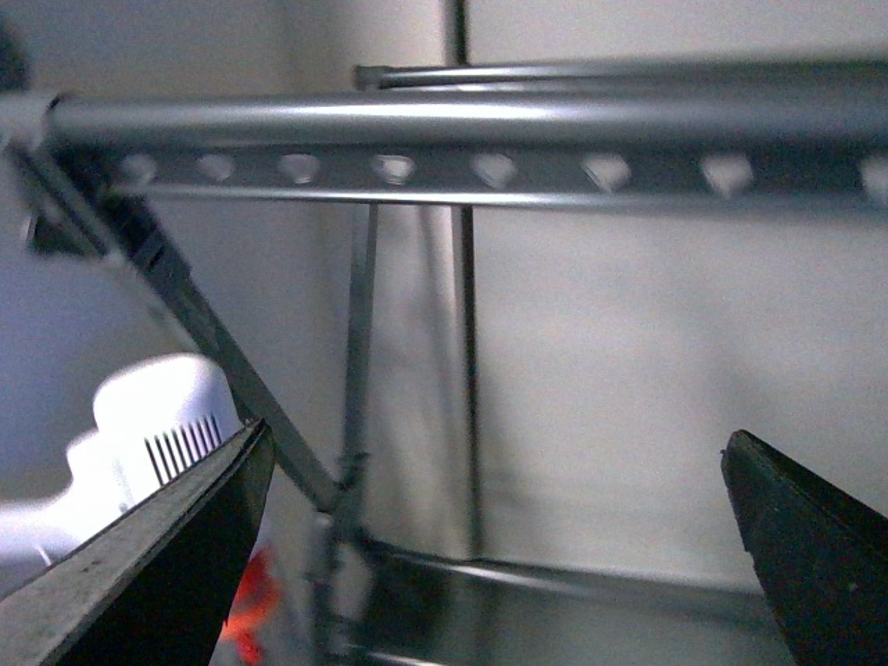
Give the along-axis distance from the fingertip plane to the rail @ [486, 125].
19.3cm

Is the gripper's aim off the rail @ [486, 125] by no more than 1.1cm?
nope

